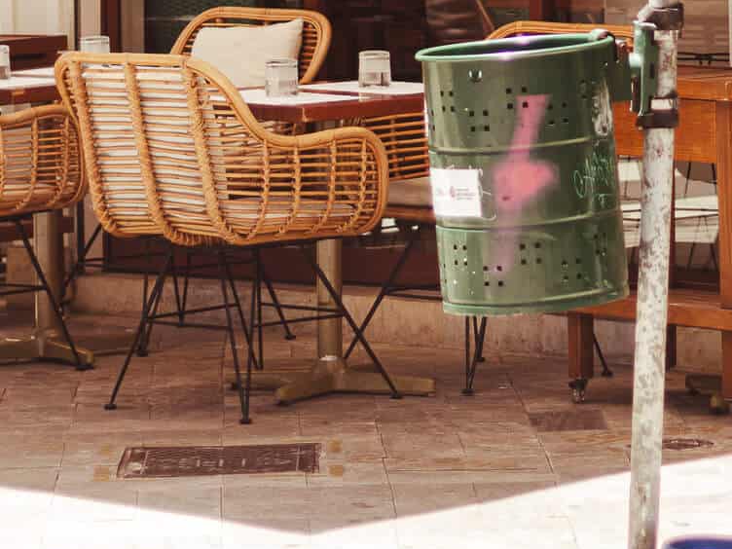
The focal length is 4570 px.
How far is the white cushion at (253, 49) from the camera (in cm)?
1543.7
